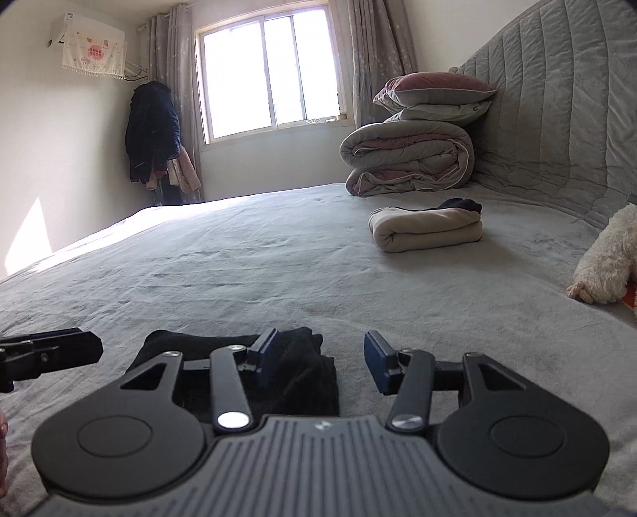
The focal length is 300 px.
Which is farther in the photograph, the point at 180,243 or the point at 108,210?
the point at 108,210

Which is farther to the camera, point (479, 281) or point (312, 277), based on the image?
point (312, 277)

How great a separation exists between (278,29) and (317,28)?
1.232 ft

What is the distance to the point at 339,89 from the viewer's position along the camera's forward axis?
7.489 ft

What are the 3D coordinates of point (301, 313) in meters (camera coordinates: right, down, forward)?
(-0.020, 0.055, 0.318)

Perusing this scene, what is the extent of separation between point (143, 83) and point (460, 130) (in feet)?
9.459

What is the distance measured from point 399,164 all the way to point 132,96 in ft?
8.495

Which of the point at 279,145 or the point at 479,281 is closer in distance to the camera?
the point at 479,281

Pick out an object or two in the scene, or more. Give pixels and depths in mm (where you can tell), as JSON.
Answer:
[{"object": "black garment", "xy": [278, 370]}, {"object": "grey bed", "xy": [278, 271], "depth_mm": 459}, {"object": "folded cream garment", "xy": [425, 230], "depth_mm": 447}]

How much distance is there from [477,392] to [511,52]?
116.8 cm

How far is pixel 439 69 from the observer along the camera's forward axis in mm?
1591

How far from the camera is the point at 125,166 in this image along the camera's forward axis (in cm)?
213.6

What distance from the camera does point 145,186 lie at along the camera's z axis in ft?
7.978

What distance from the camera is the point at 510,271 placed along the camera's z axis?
32.7 cm

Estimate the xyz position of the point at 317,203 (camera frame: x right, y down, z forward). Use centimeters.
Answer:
(-1.0, -21.3, 102.9)

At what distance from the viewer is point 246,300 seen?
0.367 metres

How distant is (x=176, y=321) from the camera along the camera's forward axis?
1.088 feet

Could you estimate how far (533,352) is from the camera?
0.188m
